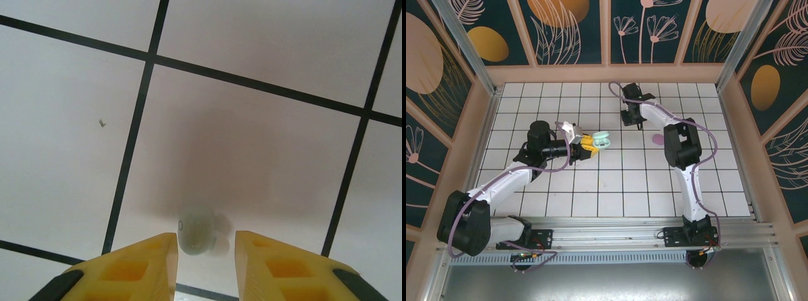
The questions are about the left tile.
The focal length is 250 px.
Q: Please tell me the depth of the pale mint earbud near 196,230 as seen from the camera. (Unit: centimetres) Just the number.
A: 10.0
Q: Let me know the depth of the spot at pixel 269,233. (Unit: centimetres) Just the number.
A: 11.5
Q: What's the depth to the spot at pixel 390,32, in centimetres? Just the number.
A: 10.9
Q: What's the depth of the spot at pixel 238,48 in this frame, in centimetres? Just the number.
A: 10.9
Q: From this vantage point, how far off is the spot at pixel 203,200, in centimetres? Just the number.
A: 11.4
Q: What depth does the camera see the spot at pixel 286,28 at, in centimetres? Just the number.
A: 10.9
